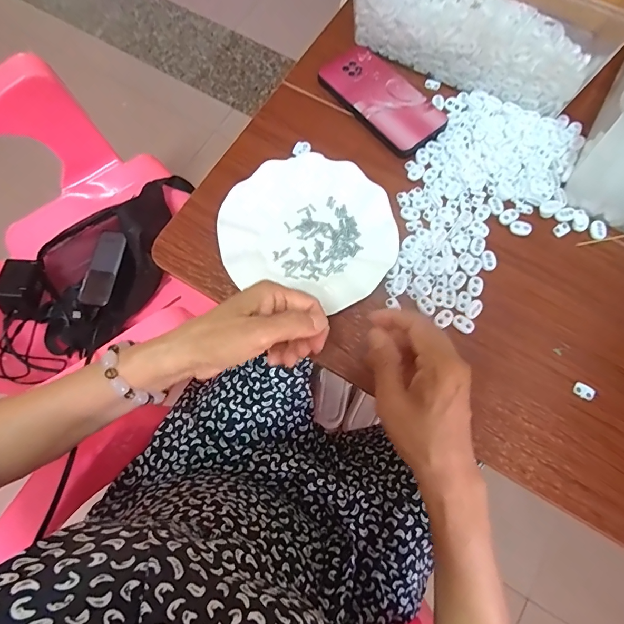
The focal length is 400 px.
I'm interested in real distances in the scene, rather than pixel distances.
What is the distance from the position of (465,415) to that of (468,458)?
0.033 metres

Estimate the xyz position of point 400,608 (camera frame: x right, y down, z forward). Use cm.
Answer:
(10.2, 34.0, 45.4)

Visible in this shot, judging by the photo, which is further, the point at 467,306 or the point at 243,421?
the point at 243,421

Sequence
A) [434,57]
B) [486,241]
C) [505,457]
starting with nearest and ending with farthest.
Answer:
[505,457] < [486,241] < [434,57]

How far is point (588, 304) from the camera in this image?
1.373 ft

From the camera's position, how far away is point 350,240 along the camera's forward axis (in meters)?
0.439

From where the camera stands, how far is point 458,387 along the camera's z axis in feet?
0.931

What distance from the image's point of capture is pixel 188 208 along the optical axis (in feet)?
1.532

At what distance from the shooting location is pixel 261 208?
17.52 inches

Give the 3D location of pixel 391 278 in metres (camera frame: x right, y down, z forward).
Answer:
(0.086, -0.036, 0.427)

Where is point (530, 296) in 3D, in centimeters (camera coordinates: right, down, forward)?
(23.4, -1.7, 42.4)

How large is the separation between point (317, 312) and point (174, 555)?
0.619ft

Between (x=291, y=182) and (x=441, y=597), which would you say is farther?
(x=291, y=182)

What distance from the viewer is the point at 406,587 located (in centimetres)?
45.5

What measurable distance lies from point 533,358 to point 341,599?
301 millimetres

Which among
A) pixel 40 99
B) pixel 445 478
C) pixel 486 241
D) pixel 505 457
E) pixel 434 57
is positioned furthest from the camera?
pixel 40 99

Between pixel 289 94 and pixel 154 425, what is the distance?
449 millimetres

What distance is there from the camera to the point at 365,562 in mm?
445

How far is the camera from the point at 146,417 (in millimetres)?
487

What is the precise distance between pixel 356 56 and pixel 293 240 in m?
0.270

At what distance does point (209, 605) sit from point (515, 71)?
0.573 meters

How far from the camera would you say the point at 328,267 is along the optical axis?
0.433 meters

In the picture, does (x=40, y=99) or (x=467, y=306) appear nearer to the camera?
(x=467, y=306)
